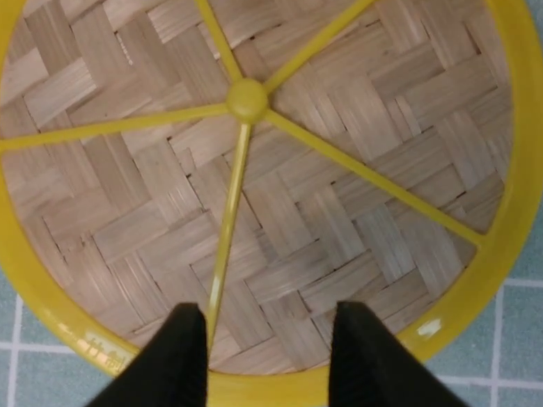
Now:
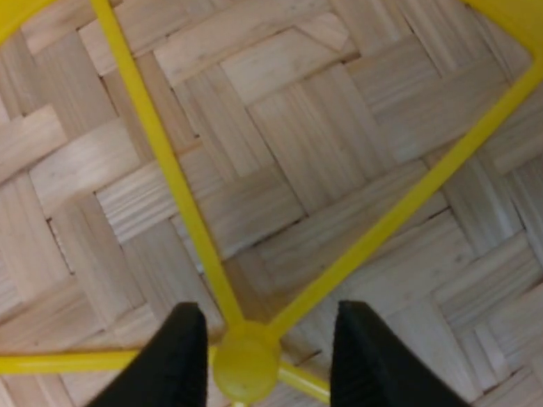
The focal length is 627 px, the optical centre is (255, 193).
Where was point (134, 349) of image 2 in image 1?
[172, 111]
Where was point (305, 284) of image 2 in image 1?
[285, 63]
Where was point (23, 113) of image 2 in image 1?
out of view
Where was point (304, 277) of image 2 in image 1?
[285, 58]
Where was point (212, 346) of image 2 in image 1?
[224, 102]
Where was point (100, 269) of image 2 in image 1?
[150, 61]
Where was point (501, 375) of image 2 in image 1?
[417, 130]
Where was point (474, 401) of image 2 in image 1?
[398, 145]
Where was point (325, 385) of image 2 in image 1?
[299, 127]
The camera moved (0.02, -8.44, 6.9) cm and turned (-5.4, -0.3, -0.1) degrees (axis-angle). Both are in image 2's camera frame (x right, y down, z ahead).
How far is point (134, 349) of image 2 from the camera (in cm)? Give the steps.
Same point in image 1: (172, 111)
Lens distortion: small
With the camera's turn undone = (172, 111) rotated by (5.4, 0.3, 0.1) degrees = (174, 50)
Shift in y = 50 - 349 = -299 px
Pixels from centre = 50 - 193 = -143 px
Depth = (focal length × move down - pixels from centre × move ahead) / shift = (627 × (-8.44) - (-143) × 6.9) / (-299) = (-5291.88 - (-986.7)) / (-299) = -4305.18 / (-299) = 14.4 cm
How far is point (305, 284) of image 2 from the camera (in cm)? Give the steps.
Same point in image 1: (285, 63)
Lens distortion: small
With the camera's turn undone = (285, 63) rotated by (5.4, 0.3, 0.1) degrees = (289, 0)
Shift in y = 0 - 284 = -284 px
Pixels from centre = 0 - 193 = -193 px
Depth = (focal length × move down - pixels from centre × move ahead) / shift = (627 × (-8.44) - (-193) × 6.9) / (-284) = (-5291.88 - (-1331.7)) / (-284) = -3960.18 / (-284) = 13.9 cm
